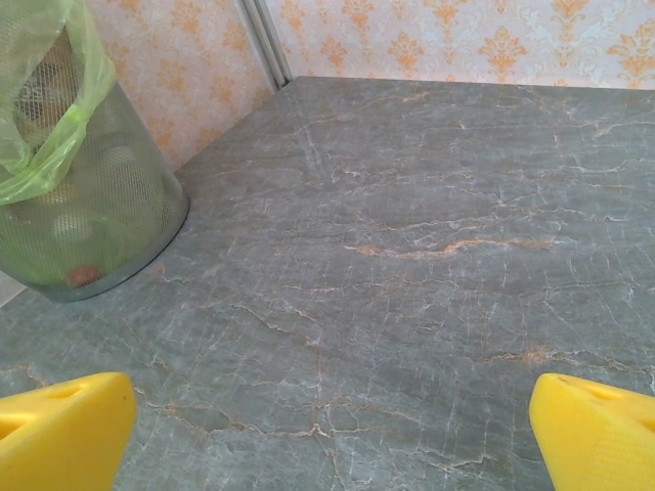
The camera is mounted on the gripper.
How far into the scene is point (159, 87), counting from the camera?
1: 25.0 in
2: 11.9 in
3: 52.3 in
4: 109.6 in
Answer:
1
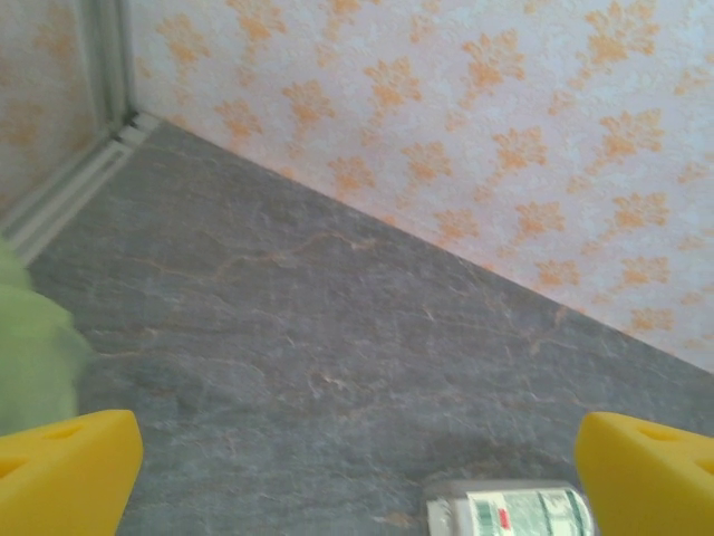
How far into the scene is point (192, 44), counting from the camera?
1: 3.0 in
2: 9.7 in
3: 5.4 in
4: 17.6 in
Answer:
4
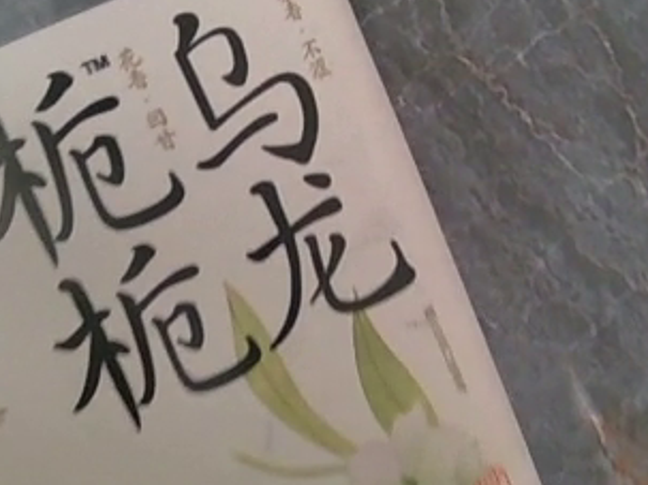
How far into the scene is point (176, 379), counting from the camera?
1: 5.4 in
2: 3.1 in
Answer:
2
